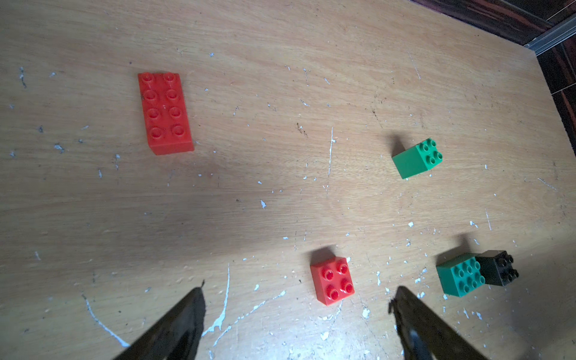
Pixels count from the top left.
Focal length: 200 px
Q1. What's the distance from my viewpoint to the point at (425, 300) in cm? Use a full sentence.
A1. The estimated depth of the point at (425, 300) from the camera is 24.2 cm.

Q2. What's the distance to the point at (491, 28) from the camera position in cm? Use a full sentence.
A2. The point at (491, 28) has a depth from the camera of 50.2 cm.

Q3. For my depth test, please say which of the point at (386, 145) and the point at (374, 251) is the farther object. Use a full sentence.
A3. Between the point at (386, 145) and the point at (374, 251), the greater distance from the camera belongs to the point at (386, 145).

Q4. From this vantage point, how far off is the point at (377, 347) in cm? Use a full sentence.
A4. The point at (377, 347) lies at roughly 20.9 cm from the camera.

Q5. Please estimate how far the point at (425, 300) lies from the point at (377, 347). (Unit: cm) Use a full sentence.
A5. distance from the point at (425, 300) to the point at (377, 347) is roughly 8.3 cm

